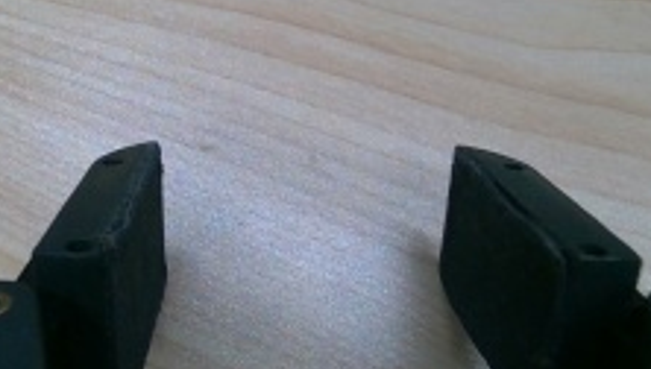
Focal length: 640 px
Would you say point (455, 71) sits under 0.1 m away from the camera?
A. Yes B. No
B

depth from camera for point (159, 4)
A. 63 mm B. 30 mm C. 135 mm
C

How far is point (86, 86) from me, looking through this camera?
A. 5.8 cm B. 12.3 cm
B

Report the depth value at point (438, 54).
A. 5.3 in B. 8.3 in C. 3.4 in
A

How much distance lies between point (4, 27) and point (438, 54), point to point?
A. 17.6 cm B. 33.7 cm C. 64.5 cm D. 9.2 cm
D

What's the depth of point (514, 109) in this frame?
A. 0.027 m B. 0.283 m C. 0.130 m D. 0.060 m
C

